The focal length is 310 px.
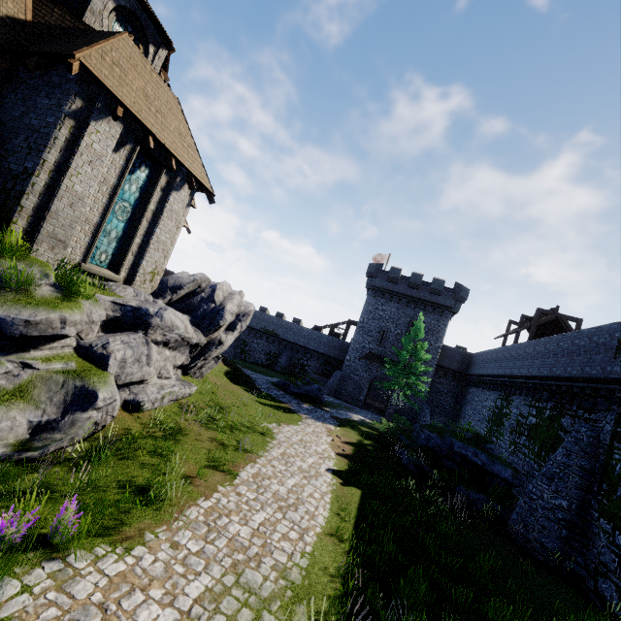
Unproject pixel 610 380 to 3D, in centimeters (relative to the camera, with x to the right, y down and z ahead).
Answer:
(1219, 286, 1260)

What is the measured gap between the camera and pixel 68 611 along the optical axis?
4375 millimetres

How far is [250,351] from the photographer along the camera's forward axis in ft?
147

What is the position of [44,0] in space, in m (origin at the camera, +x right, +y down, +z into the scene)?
(-9.50, -11.05, 11.07)

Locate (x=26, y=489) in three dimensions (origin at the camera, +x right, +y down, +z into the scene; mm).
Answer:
(-5524, 3484, 6043)

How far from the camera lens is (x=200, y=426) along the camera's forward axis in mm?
11945

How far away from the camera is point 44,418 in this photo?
738cm

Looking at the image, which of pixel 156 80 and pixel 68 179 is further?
pixel 156 80

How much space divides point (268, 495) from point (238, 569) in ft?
10.5

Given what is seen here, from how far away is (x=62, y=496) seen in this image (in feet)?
20.9

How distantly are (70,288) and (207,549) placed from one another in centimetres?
731

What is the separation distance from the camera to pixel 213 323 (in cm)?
1524

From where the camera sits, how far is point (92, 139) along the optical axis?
388 inches

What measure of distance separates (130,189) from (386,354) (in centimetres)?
3106

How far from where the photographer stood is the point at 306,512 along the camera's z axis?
9.27m

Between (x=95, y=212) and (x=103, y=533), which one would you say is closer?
(x=103, y=533)

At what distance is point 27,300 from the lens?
7.37 m

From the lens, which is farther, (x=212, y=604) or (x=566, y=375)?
(x=566, y=375)

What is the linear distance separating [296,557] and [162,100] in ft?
53.9

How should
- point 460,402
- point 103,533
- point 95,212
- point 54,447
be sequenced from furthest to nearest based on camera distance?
point 460,402 > point 95,212 > point 54,447 > point 103,533

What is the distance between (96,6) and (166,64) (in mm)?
4320

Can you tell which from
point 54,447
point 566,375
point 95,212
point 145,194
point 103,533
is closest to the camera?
point 103,533

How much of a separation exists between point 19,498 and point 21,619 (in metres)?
2.60
